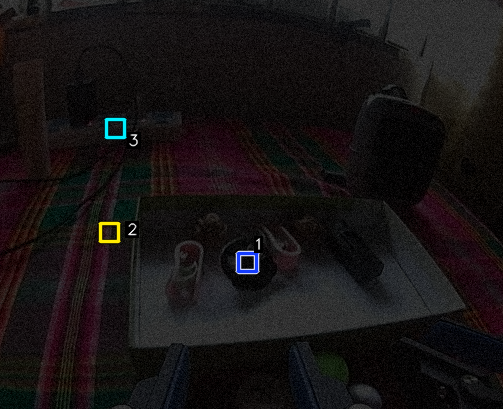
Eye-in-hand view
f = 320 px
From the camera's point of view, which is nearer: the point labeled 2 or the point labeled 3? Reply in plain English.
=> Pretty sure it's the point labeled 2.
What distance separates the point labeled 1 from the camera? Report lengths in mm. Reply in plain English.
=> 226 mm from the camera.
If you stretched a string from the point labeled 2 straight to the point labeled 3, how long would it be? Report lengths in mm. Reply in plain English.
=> I get 217 mm.
